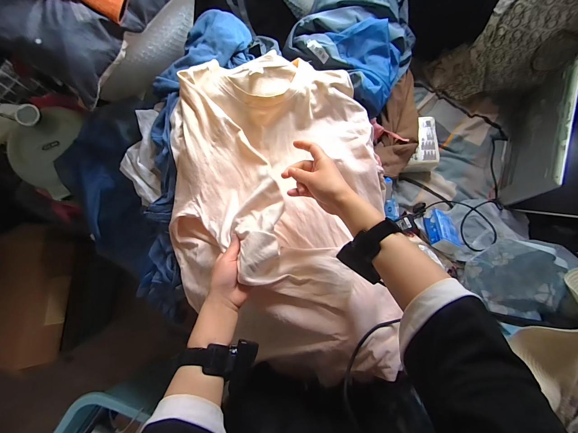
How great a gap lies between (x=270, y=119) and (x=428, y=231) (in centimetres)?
46.6

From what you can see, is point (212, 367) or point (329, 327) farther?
point (329, 327)

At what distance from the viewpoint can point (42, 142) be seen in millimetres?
610

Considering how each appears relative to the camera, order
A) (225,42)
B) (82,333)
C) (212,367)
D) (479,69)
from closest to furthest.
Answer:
(212,367) → (225,42) → (479,69) → (82,333)

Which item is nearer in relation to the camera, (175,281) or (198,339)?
(198,339)

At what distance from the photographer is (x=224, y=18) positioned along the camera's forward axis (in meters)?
0.518

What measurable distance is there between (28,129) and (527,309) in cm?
105.3

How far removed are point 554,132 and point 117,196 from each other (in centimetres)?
98.8

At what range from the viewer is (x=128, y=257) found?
628 millimetres

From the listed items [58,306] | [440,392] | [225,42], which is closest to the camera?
[440,392]

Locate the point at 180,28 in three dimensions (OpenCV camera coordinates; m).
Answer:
(-0.202, -0.351, 0.490)

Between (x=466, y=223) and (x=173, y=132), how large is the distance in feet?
2.337

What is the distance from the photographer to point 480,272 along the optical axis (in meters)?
0.458

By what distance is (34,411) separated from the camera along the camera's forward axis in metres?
1.035

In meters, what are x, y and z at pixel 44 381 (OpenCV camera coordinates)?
(-0.938, 0.633, 1.009)

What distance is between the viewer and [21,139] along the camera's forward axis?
0.593 meters

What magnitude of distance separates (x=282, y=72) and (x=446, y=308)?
471mm

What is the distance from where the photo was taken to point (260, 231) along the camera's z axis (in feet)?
1.325

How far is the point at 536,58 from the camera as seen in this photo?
2.191ft

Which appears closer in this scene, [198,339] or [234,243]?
[198,339]

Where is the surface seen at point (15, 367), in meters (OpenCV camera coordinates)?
(-0.770, 0.425, 0.740)

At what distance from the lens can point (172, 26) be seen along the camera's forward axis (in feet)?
1.564

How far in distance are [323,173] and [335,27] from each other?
40.6 cm
